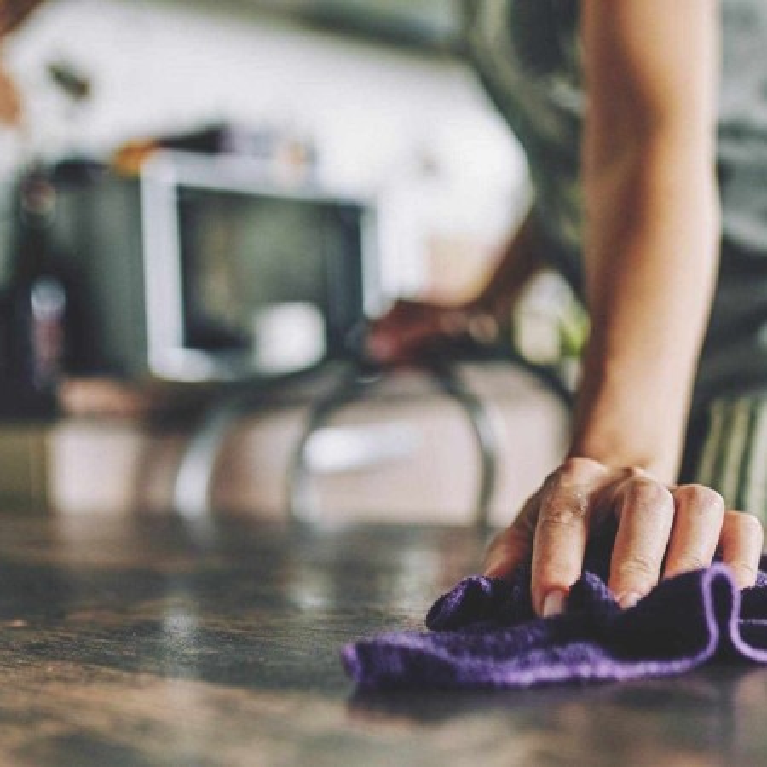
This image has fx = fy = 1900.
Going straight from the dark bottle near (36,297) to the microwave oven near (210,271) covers 1.2 feet.
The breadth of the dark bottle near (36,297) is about 0.2 feet.
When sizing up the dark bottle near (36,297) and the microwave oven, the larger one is the microwave oven.
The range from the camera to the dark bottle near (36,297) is 7.3 feet.
